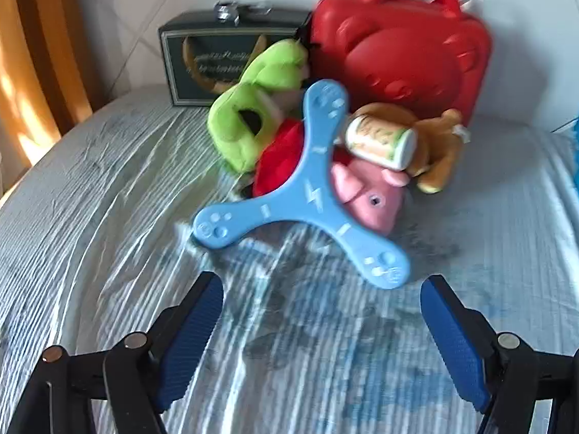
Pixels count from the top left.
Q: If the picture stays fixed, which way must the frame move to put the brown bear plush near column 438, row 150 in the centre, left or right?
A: right
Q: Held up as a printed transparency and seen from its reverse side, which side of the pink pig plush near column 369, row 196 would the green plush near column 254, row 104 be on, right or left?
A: right
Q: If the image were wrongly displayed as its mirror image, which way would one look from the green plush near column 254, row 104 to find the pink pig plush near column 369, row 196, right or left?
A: left
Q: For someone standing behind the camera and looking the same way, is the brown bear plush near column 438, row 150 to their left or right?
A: right
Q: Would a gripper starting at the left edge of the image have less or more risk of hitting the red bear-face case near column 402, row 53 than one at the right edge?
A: less
